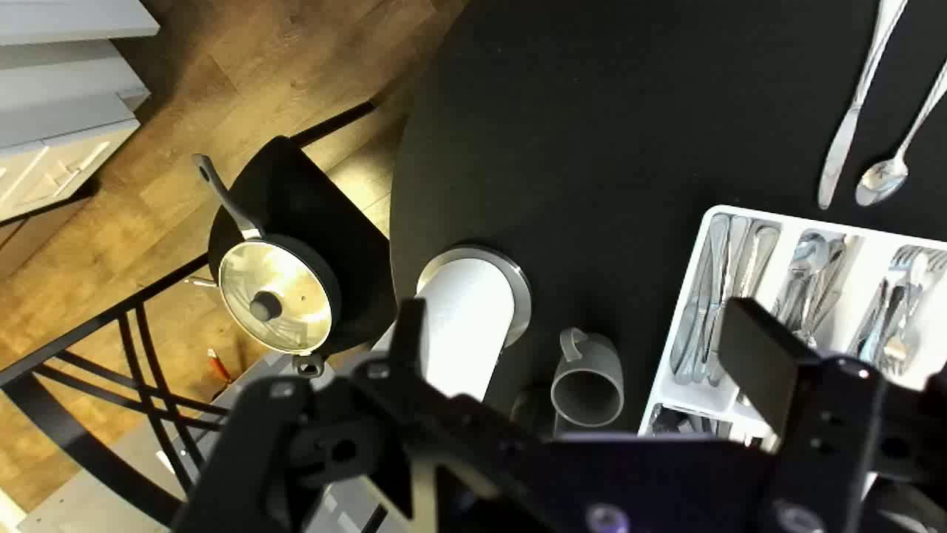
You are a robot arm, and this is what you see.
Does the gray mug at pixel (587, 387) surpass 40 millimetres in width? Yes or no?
Yes.
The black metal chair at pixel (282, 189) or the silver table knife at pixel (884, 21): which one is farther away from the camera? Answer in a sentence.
The black metal chair is the farther one.
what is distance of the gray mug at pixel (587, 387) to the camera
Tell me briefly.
Approximately 729 millimetres.
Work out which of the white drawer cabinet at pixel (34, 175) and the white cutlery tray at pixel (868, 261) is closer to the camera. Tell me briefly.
Should be the white cutlery tray.
